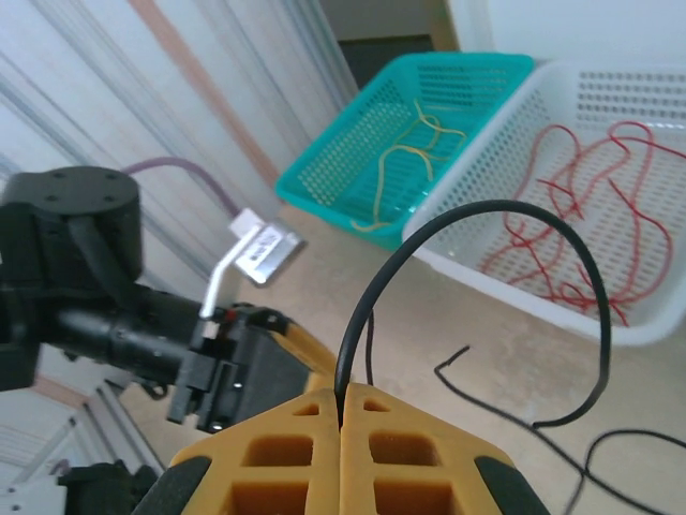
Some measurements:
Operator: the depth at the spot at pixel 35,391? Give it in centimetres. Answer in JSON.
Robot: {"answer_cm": 65.8}
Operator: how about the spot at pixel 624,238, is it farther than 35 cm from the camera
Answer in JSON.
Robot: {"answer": true}
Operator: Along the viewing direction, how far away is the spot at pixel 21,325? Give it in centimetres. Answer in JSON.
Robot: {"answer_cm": 23.6}
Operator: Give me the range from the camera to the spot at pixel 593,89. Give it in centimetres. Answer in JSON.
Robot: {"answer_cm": 53.7}
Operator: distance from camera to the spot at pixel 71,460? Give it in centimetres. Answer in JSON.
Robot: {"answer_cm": 64.4}
